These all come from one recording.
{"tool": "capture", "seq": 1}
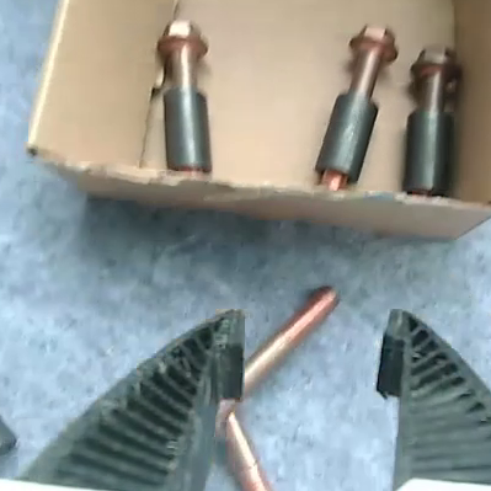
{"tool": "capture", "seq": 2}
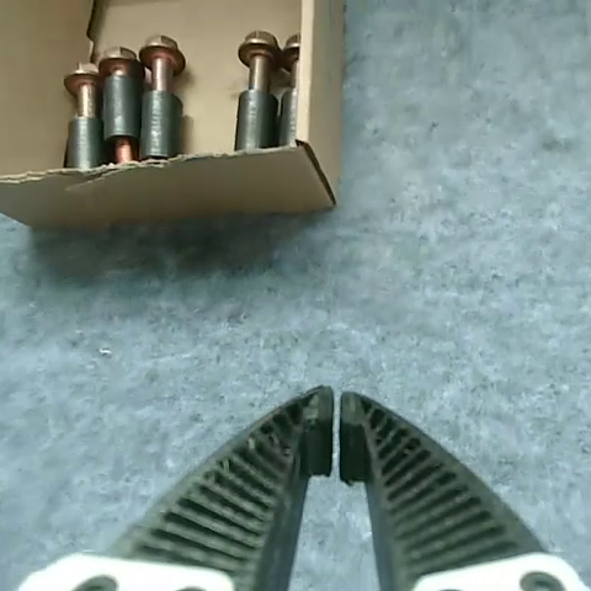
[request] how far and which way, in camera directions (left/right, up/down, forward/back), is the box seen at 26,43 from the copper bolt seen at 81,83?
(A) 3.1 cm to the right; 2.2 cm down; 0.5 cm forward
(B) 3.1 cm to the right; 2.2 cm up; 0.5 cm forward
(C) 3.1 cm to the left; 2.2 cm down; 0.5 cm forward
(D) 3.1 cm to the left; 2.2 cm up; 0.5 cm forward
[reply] D
